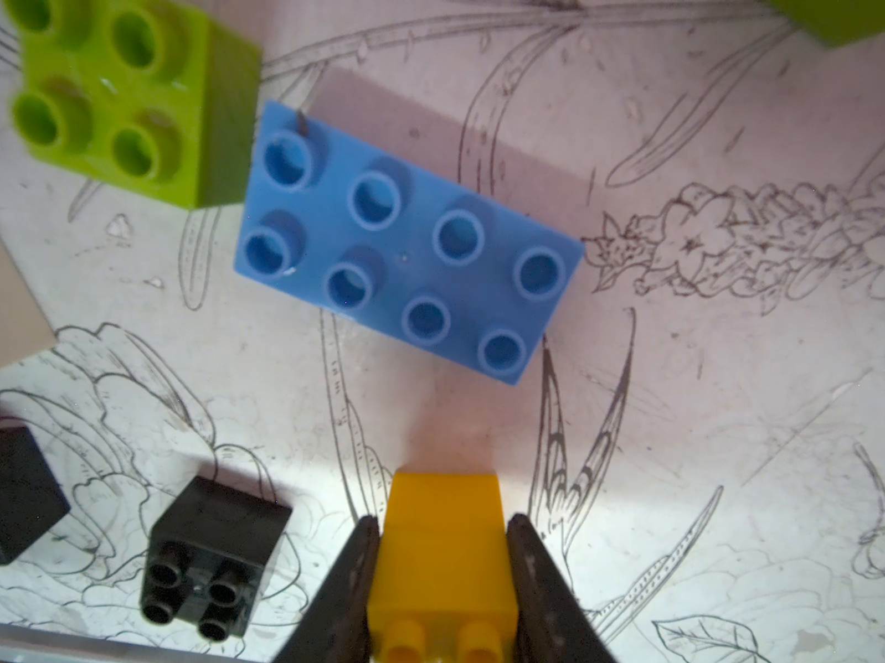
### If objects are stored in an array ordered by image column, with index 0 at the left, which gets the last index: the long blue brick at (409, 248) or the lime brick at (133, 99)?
the long blue brick

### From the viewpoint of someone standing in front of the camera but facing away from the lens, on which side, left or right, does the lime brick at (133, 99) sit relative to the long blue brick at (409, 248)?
left

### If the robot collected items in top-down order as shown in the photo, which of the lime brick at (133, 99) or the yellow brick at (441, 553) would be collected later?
the yellow brick

